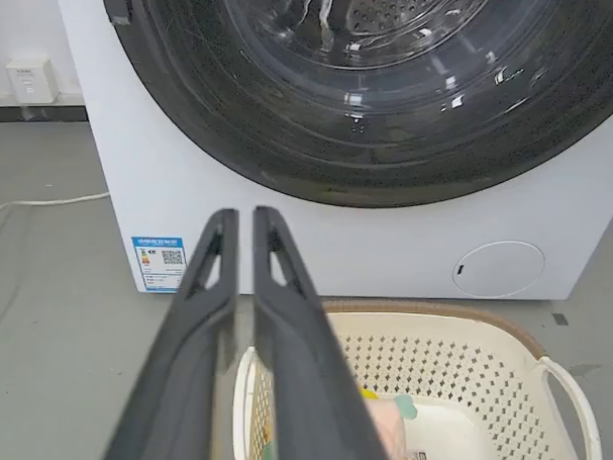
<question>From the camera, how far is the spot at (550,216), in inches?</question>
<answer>23.9</answer>
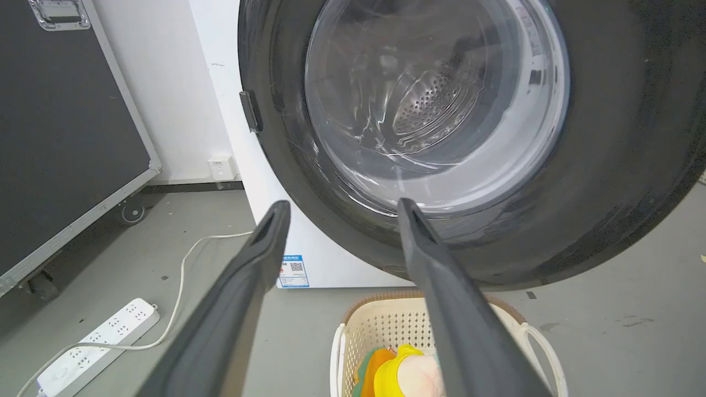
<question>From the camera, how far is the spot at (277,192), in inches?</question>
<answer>19.8</answer>
